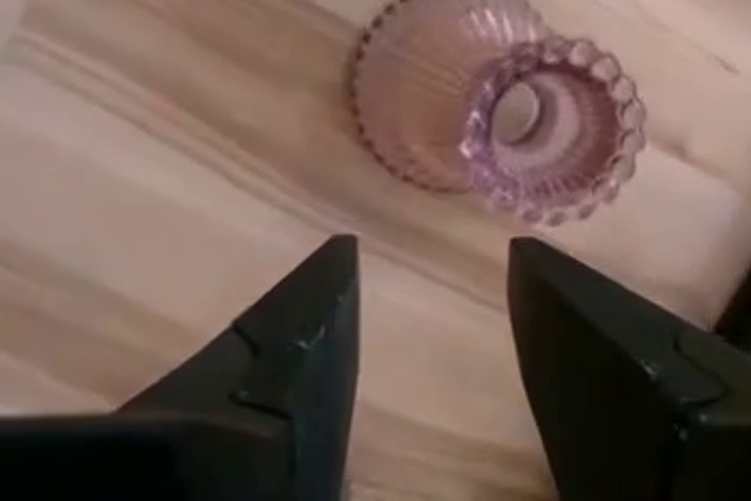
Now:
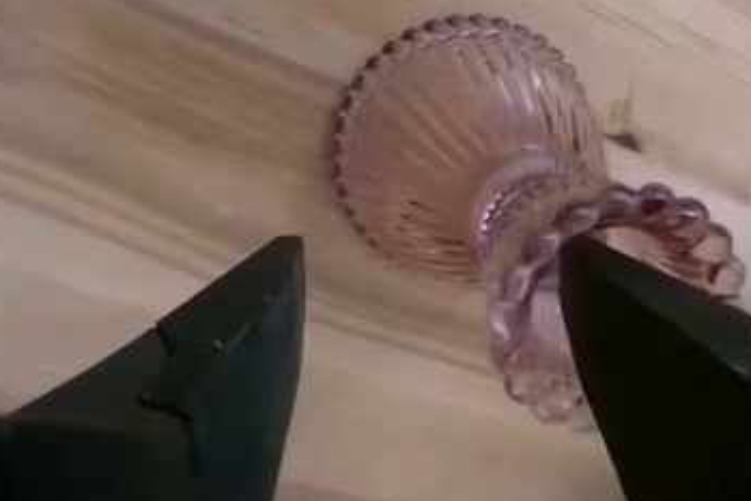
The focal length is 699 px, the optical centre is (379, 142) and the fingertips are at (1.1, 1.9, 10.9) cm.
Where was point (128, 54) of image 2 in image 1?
out of view
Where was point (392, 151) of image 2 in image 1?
[398, 87]
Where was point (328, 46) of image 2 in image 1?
out of view
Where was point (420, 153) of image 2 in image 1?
[421, 91]
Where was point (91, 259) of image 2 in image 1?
[140, 153]
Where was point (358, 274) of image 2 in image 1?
[365, 192]
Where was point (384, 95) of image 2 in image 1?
[391, 36]
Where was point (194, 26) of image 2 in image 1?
out of view
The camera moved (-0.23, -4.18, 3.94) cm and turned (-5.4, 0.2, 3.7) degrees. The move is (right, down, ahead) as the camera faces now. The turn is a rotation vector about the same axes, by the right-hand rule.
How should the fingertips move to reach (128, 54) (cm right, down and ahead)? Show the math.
Same point in image 1: out of view, so can't triangulate
Depth by eye ≈ 16.4 cm
Right of the camera = (x − centre x) × depth / focal length = (128 − 379) × 16.4 / 699 = -5.9 cm
Down from the camera = (y − centre y) × depth / focal length = (54 − 142) × 16.4 / 699 = -2.1 cm
Offset = (right, down, depth) − fingertips = (-5.9, -2.1, 16.4) − (1.1, 1.9, 10.9) = (-7.0, -4.0, 5.5) cm
If I closed now, would that point be between the fingertips? no
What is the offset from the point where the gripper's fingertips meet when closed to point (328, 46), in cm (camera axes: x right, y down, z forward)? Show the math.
Same point in image 1: out of view, so can't triangulate
Depth by eye ≈ 17.1 cm
Right of the camera = (x − centre x) × depth / focal length = (328 − 379) × 17.1 / 699 = -1.2 cm
Down from the camera = (y − centre y) × depth / focal length = (46 − 142) × 17.1 / 699 = -2.3 cm
Offset = (right, down, depth) − fingertips = (-1.2, -2.3, 17.1) − (1.1, 1.9, 10.9) = (-2.3, -4.2, 6.2) cm
If I closed now, would that point be between the fingertips? no
